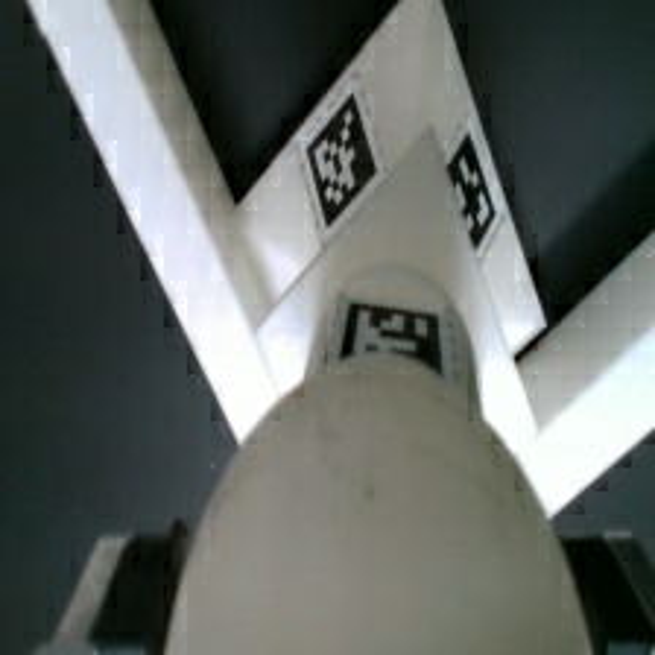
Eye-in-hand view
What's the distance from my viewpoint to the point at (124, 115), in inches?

Roughly 5.8 in.

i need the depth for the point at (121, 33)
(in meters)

That's 0.143 m.

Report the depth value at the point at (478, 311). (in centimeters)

Roughly 12.1 cm.

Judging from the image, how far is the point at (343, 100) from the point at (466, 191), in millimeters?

Looks like 46 mm.

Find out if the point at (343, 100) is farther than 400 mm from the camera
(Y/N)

N.

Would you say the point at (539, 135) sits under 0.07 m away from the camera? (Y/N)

N.

